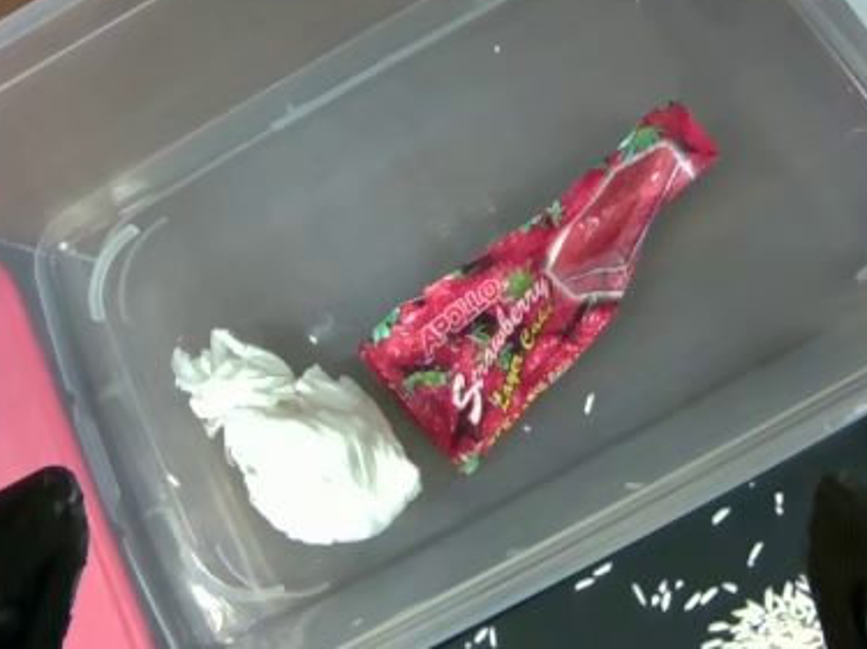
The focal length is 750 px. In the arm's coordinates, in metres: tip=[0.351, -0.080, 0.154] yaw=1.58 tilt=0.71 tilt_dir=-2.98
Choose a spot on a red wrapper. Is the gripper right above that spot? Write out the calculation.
Red wrapper: pixel (468, 349)
Spot straight below the gripper: (510, 463)
Gap right in the image ≈ -0.013 m
Gap up in the image ≈ 0.036 m
Image right, in the arm's axes = (cos(yaw), sin(yaw)) = (cos(1.58), sin(1.58)) = (-0.009, 1.000)
Image up, in the arm's axes = (-sin(yaw), cos(yaw)) = (-1.000, -0.009)
Move = gap right * image right + gap up * image up = -0.013 * (-0.009, 1.000) + 0.036 * (-1.000, -0.009) = (-0.036, -0.013) m
Target = tip + move = (0.351, -0.080) + (-0.036, -0.013) = (0.315, -0.093) m
Distance to move = sqrt((-0.036)^2 + (-0.013)^2) = 0.038 m
Lined up (within 0.02 m)? 0.038 >= 0.02, so no
